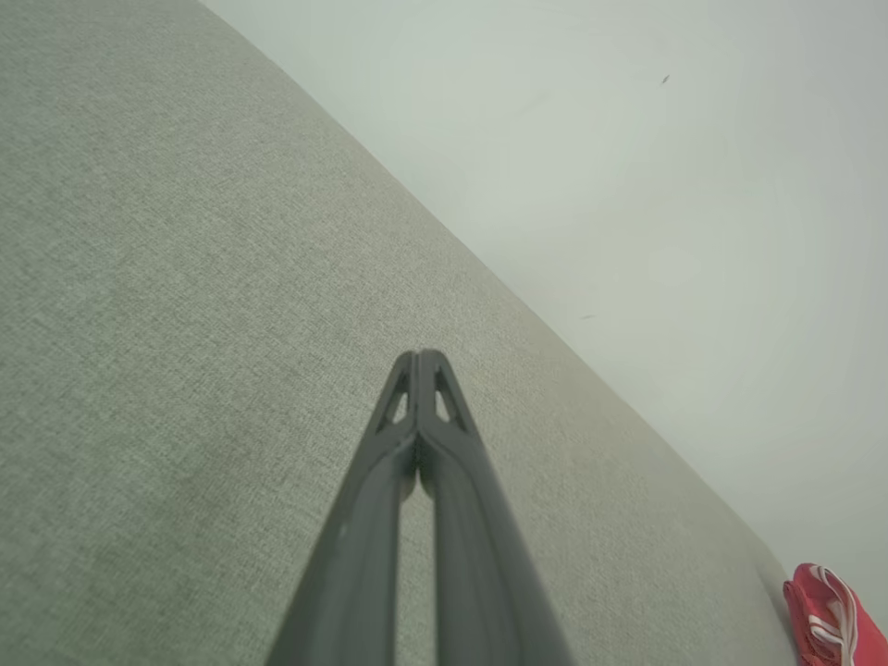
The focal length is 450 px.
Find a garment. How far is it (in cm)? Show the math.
Position in the image: (836, 621)
Edge pixels: (792, 626), (865, 610)
Span in the image = √((865 − 792)² + (626 − 610)²) = 75 px
Actual span ≈ 6.6 cm
Depth = focal length × actual span ÷ span in the image = 450 × 6.6 ÷ 75 = 39.6 cm
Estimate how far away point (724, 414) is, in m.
0.680
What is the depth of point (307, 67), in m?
0.519
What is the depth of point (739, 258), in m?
0.553
